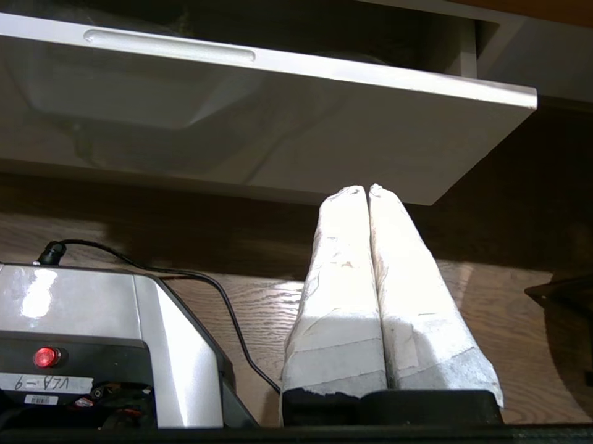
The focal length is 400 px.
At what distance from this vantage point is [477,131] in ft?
1.151

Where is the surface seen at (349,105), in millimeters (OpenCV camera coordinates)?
(47, -100, 341)

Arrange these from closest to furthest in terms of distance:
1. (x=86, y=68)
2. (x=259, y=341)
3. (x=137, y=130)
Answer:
1. (x=86, y=68)
2. (x=137, y=130)
3. (x=259, y=341)

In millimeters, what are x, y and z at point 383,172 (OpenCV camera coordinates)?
(100, -56, 449)

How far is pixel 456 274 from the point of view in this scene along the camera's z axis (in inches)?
33.96

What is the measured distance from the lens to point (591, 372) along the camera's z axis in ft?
2.607

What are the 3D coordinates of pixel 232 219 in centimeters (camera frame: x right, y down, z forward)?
(-13.8, -0.4, 90.4)

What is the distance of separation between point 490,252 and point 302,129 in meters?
0.680

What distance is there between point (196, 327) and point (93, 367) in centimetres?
14.2

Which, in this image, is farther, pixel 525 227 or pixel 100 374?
pixel 525 227

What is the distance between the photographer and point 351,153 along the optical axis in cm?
41.9

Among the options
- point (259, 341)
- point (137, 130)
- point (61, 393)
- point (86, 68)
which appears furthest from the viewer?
point (259, 341)

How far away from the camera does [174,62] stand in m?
0.321

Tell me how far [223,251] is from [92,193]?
0.318m

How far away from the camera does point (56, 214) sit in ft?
2.955

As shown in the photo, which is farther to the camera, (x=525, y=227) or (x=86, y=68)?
(x=525, y=227)

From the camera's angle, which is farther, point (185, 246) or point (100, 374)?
point (185, 246)

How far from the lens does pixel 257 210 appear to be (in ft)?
2.985

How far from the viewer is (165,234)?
35.09 inches

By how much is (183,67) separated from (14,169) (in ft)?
2.437

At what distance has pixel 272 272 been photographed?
0.869m

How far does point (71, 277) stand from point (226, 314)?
31.4cm

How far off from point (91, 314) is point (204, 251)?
0.312m
